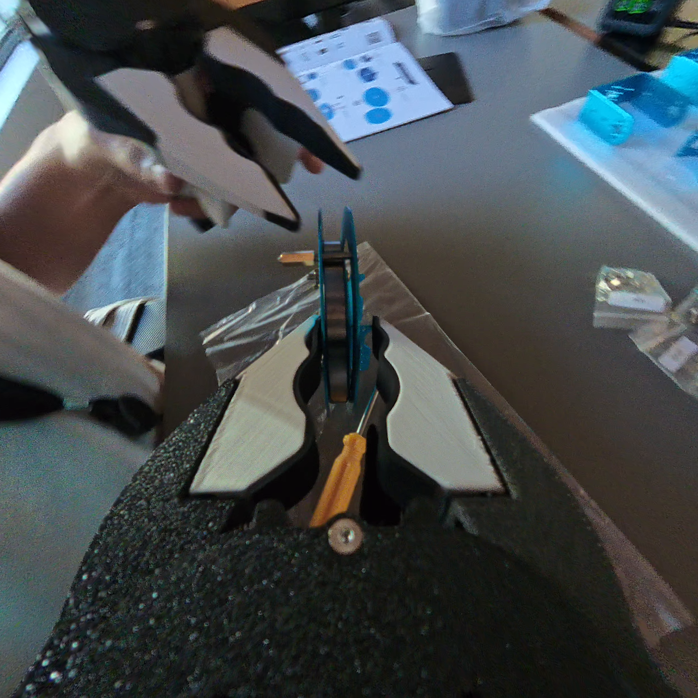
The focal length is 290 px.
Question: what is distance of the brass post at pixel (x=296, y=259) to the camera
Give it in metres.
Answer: 0.139 metres

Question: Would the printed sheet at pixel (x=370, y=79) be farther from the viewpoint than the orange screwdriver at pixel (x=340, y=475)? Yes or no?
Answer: Yes

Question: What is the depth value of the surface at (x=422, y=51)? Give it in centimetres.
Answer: 43.3 centimetres

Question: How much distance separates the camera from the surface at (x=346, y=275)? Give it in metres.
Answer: 0.126 metres

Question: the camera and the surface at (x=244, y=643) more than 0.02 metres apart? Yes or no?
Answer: Yes

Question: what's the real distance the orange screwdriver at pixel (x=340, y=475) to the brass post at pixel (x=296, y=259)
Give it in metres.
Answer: 0.130 metres

